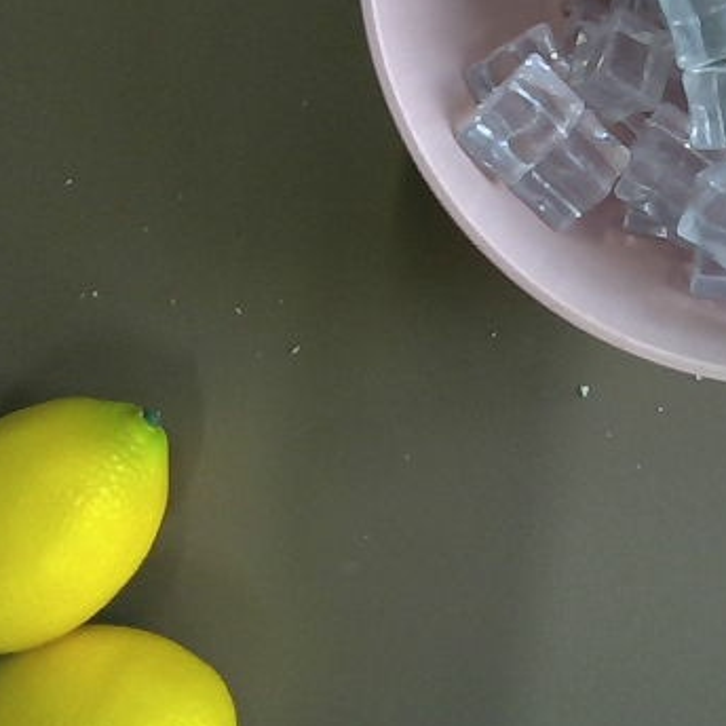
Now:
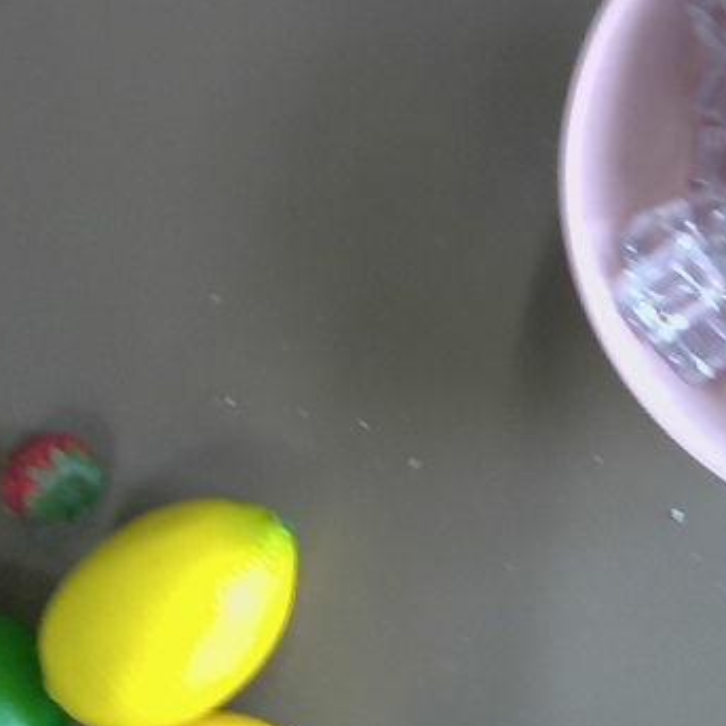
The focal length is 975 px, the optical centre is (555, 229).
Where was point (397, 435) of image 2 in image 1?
[276, 322]
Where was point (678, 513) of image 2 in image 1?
[586, 389]
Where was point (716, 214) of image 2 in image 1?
[580, 38]
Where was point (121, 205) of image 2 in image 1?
out of view
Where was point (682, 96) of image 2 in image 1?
out of view
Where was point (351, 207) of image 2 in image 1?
[204, 76]
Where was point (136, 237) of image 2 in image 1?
out of view
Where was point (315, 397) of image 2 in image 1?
[185, 287]
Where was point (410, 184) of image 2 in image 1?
[266, 45]
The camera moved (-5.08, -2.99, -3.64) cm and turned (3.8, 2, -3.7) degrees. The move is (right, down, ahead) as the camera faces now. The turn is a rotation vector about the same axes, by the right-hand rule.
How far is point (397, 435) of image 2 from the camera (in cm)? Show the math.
In image 1: (276, 322)
Lens distortion: small
With the camera's turn undone = (276, 322) rotated by (-3.8, -2, 3.7) degrees = (229, 369)
Disparity in x = 229 − 397 = -168 px
Pixels from centre = 229 − 555 = -326 px
Depth = (focal length × move right − pixels from centre × move ahead) / disparity = (975 × (-5.08) − (-326) × (-3.64)) / (-168) = (-4953 − 1186.64) / (-168) = -6139.64 / (-168) = 36.5 cm
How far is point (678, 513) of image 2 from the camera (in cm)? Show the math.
In image 1: (586, 389)
Lens distortion: small
With the camera's turn undone = (586, 389) rotated by (-3.8, -2, 3.7) degrees = (540, 457)
Disparity in x = 540 − 678 = -138 px
Pixels from centre = 540 − 555 = -15 px
Depth = (focal length × move right − pixels from centre × move ahead) / disparity = (975 × (-5.08) − (-15) × (-3.64)) / (-138) = (-4953 − 54.6) / (-138) = -5007.6 / (-138) = 36.3 cm
